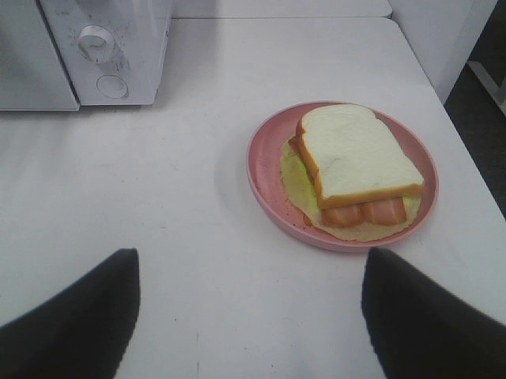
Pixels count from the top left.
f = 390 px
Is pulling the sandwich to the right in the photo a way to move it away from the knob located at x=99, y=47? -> yes
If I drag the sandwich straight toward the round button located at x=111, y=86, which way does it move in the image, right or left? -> left
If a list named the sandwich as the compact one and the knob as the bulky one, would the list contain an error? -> yes
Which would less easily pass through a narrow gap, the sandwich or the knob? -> the sandwich
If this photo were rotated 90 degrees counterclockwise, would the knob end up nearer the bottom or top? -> bottom
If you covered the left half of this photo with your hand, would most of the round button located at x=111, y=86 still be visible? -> no
